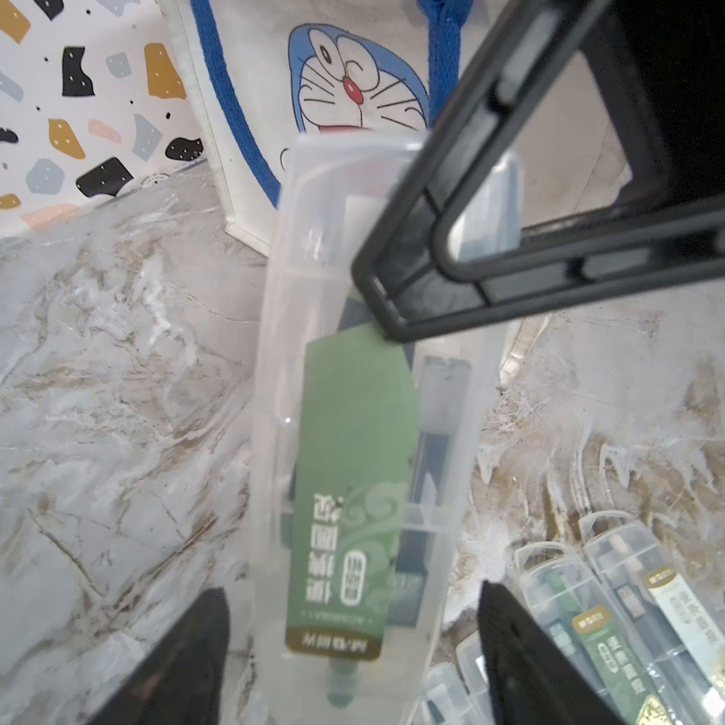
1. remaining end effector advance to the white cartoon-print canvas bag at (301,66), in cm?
About 21.8 cm.
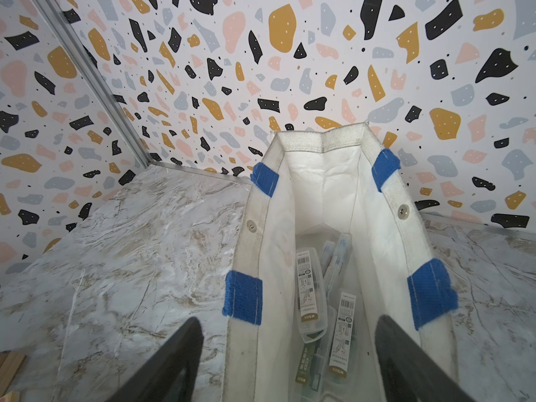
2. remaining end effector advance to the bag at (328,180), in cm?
About 27.6 cm.
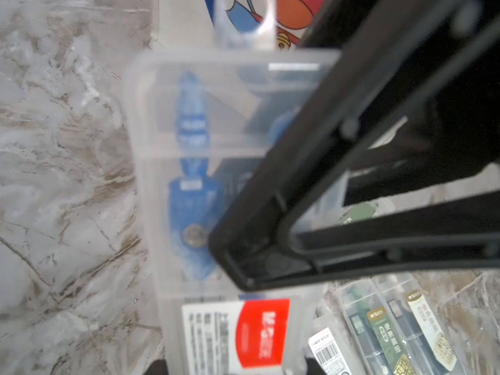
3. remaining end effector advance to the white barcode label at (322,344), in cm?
About 10.6 cm.
